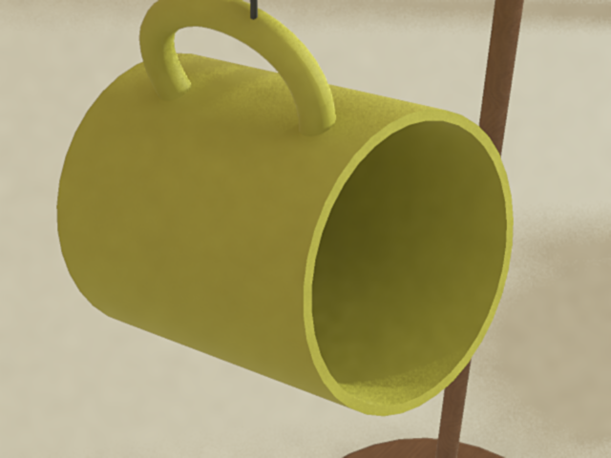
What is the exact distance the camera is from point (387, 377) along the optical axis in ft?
1.762

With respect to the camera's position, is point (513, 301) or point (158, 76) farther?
point (513, 301)

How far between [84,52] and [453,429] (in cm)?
43.9

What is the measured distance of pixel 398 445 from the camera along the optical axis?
952 mm

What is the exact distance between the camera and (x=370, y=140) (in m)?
0.487

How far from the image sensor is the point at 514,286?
1.034 meters

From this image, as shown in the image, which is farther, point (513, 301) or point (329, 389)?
point (513, 301)

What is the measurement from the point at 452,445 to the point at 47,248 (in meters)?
0.324

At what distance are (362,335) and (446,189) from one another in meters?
0.050

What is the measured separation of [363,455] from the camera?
0.947m

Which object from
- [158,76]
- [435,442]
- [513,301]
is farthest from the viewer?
[513,301]

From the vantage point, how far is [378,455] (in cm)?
94.8

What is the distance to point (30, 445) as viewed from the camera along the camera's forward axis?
0.965 m

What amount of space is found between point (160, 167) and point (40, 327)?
0.506m

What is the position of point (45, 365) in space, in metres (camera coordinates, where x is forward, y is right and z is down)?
(0.996, -0.138, 0.073)

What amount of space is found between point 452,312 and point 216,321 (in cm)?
7.5

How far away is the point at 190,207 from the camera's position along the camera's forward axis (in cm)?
51.0

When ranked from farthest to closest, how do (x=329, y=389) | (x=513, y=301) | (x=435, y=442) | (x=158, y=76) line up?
1. (x=513, y=301)
2. (x=435, y=442)
3. (x=158, y=76)
4. (x=329, y=389)

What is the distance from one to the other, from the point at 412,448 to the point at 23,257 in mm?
249

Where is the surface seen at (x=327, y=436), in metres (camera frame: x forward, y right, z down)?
(0.971, 0.012, 0.107)

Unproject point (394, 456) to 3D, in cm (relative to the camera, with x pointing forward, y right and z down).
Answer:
(94.7, 4.5, 11.5)

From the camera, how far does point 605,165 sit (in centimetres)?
109.2

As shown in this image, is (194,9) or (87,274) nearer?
(194,9)
